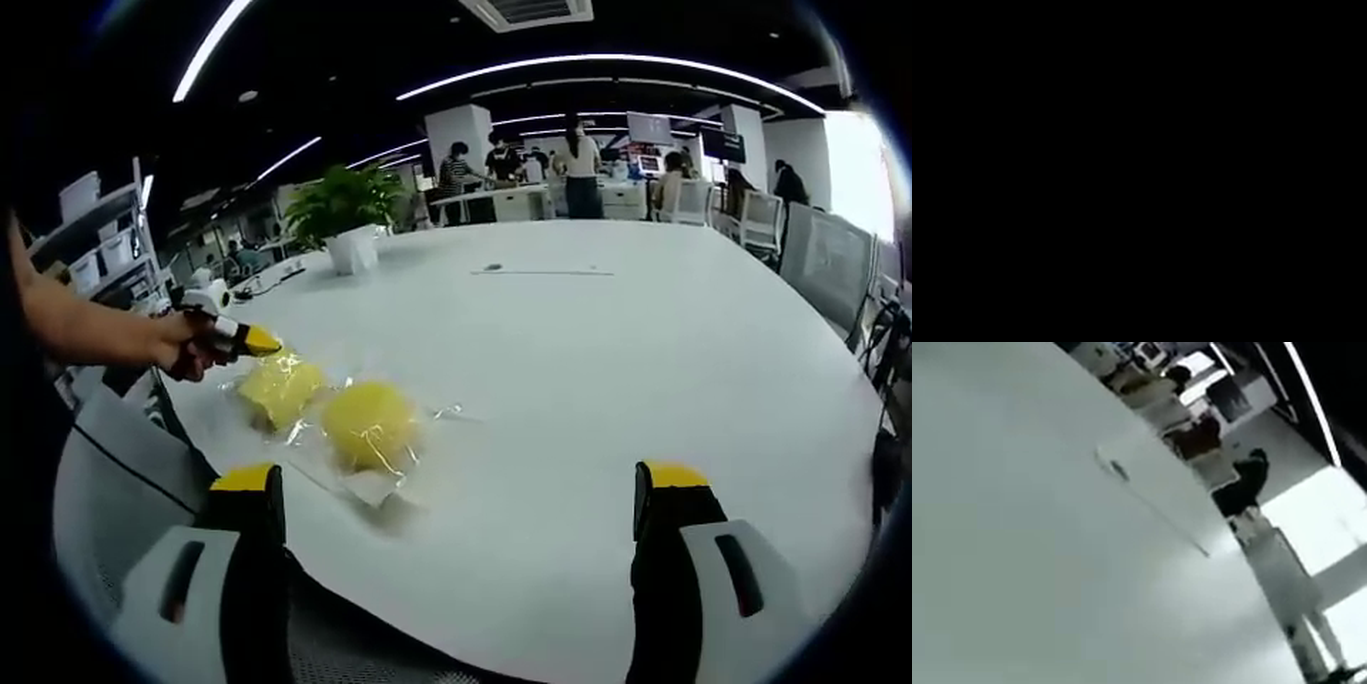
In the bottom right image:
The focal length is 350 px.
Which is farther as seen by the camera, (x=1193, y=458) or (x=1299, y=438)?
(x=1299, y=438)

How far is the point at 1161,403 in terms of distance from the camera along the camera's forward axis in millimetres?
2653

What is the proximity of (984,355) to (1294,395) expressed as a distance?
19.810ft

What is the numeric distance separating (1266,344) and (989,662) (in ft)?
19.144

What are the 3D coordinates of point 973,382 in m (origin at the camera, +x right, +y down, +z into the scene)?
(-0.172, -0.152, 0.320)

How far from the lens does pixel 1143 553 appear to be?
37.8cm

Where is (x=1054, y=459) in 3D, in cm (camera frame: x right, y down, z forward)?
(-8.7, -5.8, 35.0)

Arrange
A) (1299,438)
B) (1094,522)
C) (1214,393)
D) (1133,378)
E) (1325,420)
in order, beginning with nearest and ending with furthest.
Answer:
1. (1094,522)
2. (1133,378)
3. (1214,393)
4. (1325,420)
5. (1299,438)

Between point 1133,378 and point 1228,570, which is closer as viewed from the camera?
point 1228,570

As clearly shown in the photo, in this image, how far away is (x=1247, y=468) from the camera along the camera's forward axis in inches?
137.36

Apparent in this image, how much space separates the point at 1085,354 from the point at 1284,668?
287.4 cm

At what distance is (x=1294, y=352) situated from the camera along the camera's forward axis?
145.16 inches

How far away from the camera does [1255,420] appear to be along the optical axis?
22.130 feet

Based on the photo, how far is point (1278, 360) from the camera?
4940 millimetres

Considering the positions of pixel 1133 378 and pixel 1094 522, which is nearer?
pixel 1094 522

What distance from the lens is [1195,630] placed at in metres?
0.360

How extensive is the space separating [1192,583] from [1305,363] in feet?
15.922

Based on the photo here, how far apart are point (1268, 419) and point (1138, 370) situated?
4.468 metres

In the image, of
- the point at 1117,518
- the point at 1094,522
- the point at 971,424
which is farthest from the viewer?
the point at 1117,518

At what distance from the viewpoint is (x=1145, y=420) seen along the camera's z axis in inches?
109.41

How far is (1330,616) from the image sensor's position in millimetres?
4228

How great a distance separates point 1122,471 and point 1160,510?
0.088m

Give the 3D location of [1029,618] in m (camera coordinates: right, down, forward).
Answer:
(-0.063, 0.056, 0.181)
